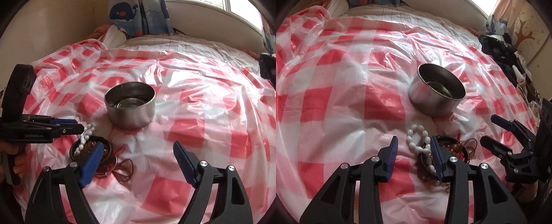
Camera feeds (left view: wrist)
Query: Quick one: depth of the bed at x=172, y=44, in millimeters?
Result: 537 mm
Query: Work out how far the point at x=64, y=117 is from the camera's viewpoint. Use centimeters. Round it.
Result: 22 cm
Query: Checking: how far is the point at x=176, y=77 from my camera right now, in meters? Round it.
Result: 0.29 m
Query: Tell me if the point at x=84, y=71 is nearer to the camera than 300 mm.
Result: No
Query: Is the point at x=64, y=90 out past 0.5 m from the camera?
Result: No
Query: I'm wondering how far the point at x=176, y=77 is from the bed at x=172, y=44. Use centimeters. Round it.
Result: 43 cm
